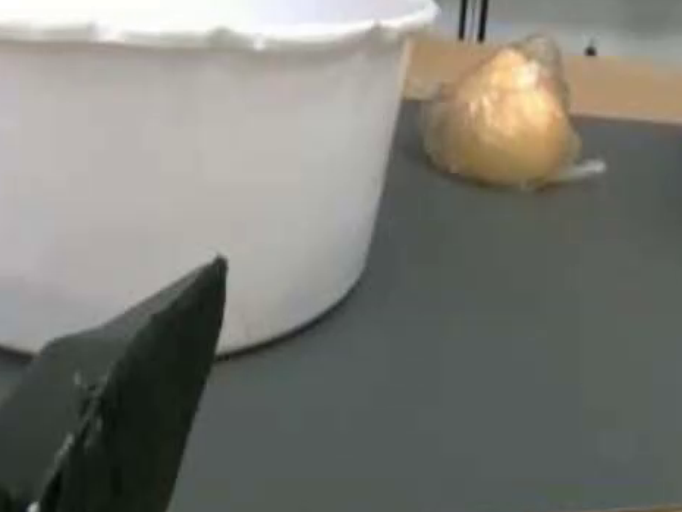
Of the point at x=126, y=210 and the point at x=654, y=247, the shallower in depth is the point at x=126, y=210.
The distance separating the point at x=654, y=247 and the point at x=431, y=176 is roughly 14.7 centimeters.
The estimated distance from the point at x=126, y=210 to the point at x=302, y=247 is 6.6 centimeters.
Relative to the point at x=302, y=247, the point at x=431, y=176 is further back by 18.2 centimeters.
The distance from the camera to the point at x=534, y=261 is 39.0 centimeters.
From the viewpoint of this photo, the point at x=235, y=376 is 28.6 centimeters away.
